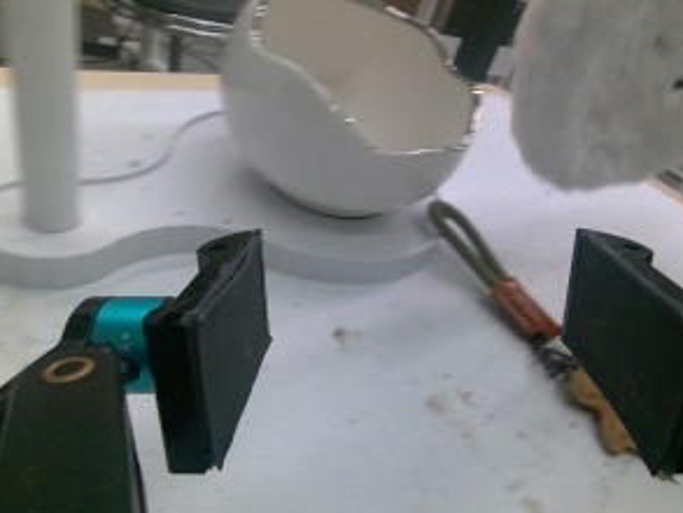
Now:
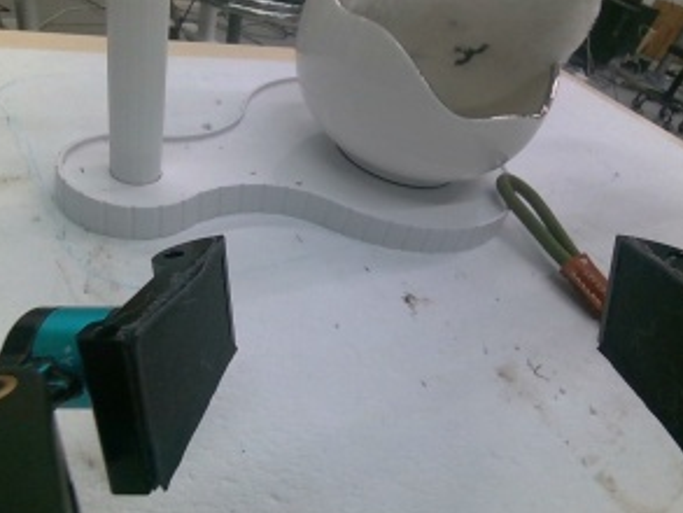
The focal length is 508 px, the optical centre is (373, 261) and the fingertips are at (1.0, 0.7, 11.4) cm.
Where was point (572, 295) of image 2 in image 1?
[501, 319]
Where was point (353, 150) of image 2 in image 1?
[282, 184]
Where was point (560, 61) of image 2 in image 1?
[481, 90]
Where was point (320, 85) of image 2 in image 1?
[244, 119]
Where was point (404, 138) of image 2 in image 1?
[328, 174]
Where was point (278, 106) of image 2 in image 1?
[209, 140]
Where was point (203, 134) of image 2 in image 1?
[127, 173]
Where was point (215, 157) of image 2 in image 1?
[140, 198]
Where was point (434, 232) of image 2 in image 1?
[365, 263]
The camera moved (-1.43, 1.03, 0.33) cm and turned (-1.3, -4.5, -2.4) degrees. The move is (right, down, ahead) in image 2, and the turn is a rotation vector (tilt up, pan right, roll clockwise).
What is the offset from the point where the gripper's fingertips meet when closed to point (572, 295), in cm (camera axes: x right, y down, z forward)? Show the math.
Same point in image 1: (501, 319)
Lens distortion: small
Corrected for the turn = (501, 319) rotated by (1.3, 4.5, 2.4) degrees = (542, 315)
Disparity in x = 542 - 572 = -30 px
Pixels from centre = 542 - 373 = 169 px
Depth = (focal length * move right - pixels from centre * move ahead) / disparity = (508 * (-1.43) - 169 * 0.33) / (-30) = (-726.44 - 55.77) / (-30) = -782.21 / (-30) = 26.1 cm
Right of the camera = (x - centre x) * depth / focal length = (572 - 373) * 26.1 / 508 = 10.2 cm
Down from the camera = (y - centre y) * depth / focal length = (295 - 261) * 26.1 / 508 = 1.7 cm
Offset = (right, down, depth) - fingertips = (10.2, 1.7, 26.1) - (1.0, 0.7, 11.4) = (9.2, 1.0, 14.7) cm
Would closing now pinch that exact spot? no
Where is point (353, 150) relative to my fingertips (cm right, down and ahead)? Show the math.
Same point in image 1: (282, 184)
Lens distortion: small
Corrected for the turn = (282, 184) rotated by (1.3, 4.5, 2.4) degrees = (326, 170)
Disparity in x = 326 - 353 = -27 px
Pixels from centre = 326 - 373 = -47 px
Depth = (focal length * move right - pixels from centre * move ahead) / disparity = (508 * (-1.43) - (-47) * 0.33) / (-27) = (-726.44 - (-15.51)) / (-27) = -710.93 / (-27) = 26.3 cm
Right of the camera = (x - centre x) * depth / focal length = (353 - 373) * 26.3 / 508 = -1.0 cm
Down from the camera = (y - centre y) * depth / focal length = (150 - 261) * 26.3 / 508 = -5.7 cm
Offset = (right, down, depth) - fingertips = (-1.0, -5.7, 26.3) - (1.0, 0.7, 11.4) = (-2.0, -6.4, 14.9) cm
Would closing now pinch that exact spot? no
